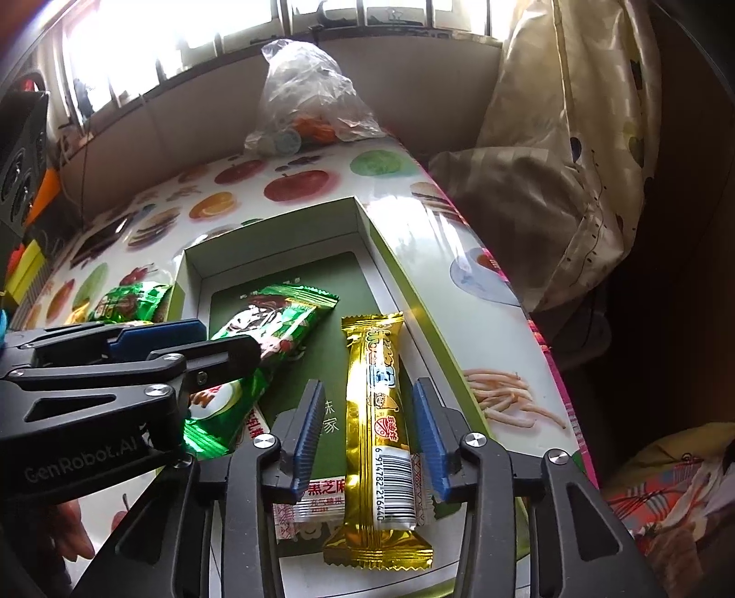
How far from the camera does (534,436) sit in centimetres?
11.8

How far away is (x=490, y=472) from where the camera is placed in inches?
2.43

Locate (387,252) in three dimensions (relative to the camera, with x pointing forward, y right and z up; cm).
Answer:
(16.8, 1.2, 3.6)

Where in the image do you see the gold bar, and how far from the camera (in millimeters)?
(381,428), 99 millimeters

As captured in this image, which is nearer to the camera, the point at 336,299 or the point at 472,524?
the point at 472,524

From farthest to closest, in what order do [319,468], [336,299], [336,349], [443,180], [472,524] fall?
[443,180]
[336,299]
[336,349]
[319,468]
[472,524]

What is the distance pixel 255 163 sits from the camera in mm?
386

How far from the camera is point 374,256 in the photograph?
200mm

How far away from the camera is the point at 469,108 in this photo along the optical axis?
0.453 metres

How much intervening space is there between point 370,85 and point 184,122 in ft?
1.250

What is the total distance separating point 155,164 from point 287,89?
36.9 cm

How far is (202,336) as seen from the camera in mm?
142

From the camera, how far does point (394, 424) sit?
102mm

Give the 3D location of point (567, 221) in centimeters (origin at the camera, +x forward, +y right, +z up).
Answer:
(37.5, 34.2, 15.6)

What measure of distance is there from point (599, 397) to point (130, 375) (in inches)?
31.95

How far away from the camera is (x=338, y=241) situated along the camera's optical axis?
0.223 meters

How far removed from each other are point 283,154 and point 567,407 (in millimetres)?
474

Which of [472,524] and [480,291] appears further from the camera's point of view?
[480,291]
